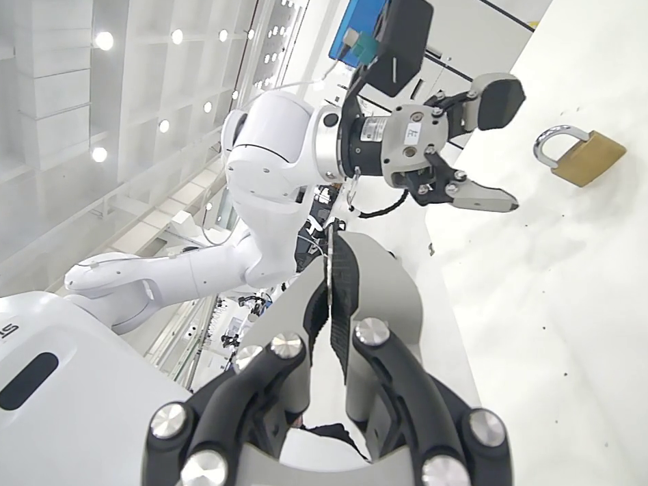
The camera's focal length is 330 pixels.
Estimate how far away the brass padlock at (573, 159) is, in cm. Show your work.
Actual span ≈ 3.9 cm
Endpoints: (564, 178), (587, 133)
Span in pixels = √((587 − 564)² + (178 − 133)²) = 51 px
Distance from the camera = focal length × actual span / span in pixels = 330 × 3.9 / 51 = 25.2 cm
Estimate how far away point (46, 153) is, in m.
3.414
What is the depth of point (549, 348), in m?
0.250
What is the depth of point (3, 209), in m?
3.257
